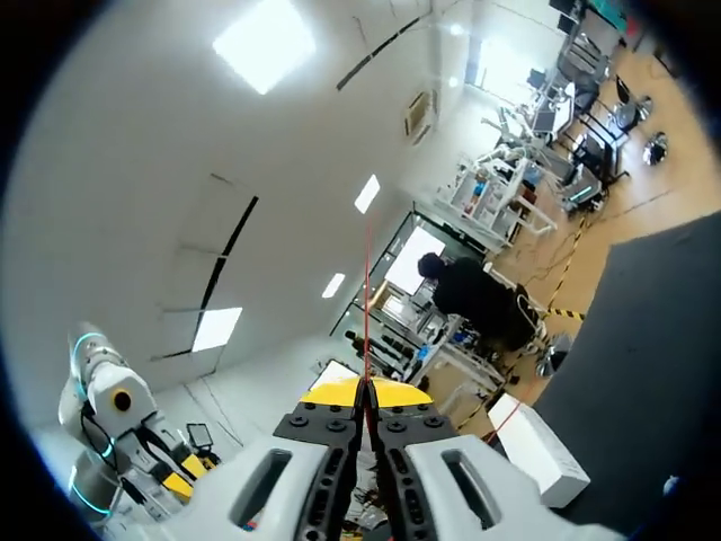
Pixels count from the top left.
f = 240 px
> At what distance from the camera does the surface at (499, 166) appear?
13.8 feet.
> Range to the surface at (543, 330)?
5.0 feet.
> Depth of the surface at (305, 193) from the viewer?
7.9 feet.
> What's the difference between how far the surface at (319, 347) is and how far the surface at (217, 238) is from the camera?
12.6 feet.
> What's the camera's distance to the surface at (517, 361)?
5.6 feet.
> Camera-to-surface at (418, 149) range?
14.5 feet.
